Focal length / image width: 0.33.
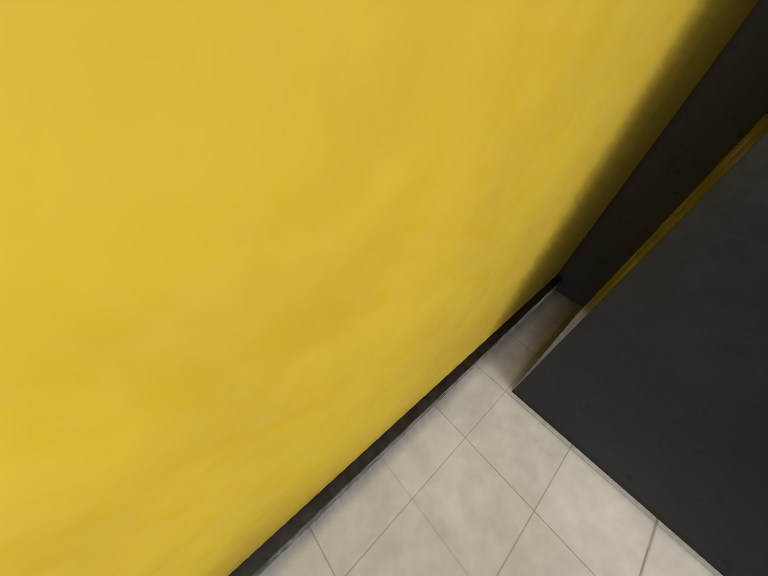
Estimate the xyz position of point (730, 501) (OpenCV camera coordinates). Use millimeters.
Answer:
(966, 595, 771)

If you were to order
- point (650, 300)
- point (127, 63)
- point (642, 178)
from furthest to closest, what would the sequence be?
point (642, 178) > point (650, 300) > point (127, 63)

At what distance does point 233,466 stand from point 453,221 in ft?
1.490

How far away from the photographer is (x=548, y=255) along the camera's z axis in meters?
1.074

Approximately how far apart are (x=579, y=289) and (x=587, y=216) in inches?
25.99

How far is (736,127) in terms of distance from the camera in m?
0.991

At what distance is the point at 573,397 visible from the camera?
3.322ft

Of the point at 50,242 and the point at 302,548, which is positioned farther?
the point at 302,548

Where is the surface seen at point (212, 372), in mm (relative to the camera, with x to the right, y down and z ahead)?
(-154, 76, 248)

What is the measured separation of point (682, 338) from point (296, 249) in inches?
37.85

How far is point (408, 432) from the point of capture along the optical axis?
108.8cm

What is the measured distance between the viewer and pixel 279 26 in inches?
5.42

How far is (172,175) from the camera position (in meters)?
0.144

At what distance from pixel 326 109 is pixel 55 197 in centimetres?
14.2

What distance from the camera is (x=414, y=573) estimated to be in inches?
32.21

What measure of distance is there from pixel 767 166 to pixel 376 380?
82.1 cm

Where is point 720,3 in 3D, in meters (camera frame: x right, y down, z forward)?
(0.744, -0.629, 0.611)

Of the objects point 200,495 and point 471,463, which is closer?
point 200,495

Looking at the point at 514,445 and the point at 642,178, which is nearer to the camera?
the point at 514,445

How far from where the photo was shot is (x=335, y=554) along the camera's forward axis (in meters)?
0.831

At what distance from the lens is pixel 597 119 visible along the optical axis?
1.728 feet

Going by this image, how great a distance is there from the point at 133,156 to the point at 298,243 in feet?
0.362

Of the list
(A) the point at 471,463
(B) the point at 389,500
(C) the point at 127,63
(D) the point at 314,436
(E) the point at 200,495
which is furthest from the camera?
(A) the point at 471,463
